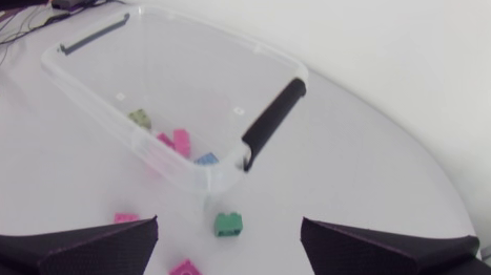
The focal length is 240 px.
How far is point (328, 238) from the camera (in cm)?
7.9
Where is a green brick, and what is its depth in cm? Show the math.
Pixel: (228, 226)
Edges: (215, 224), (242, 224)
Span in the image = 242 - 215 = 27 px
Physical span: about 3.3 cm
Distance = focal length * physical span / span in the image = 240 * 3.3 / 27 = 29.3 cm
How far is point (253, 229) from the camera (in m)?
0.318
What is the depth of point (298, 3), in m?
0.467
